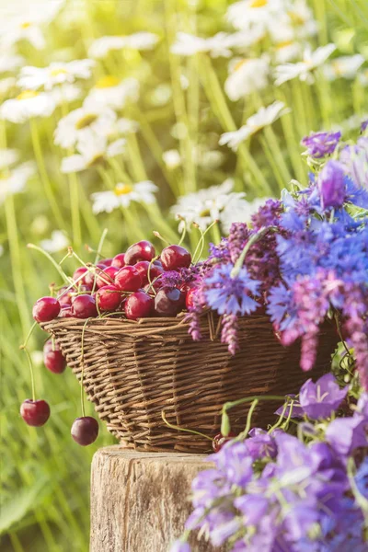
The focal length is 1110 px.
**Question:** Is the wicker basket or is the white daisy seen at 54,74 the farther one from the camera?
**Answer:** white daisy

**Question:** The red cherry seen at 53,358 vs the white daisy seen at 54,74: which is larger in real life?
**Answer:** white daisy

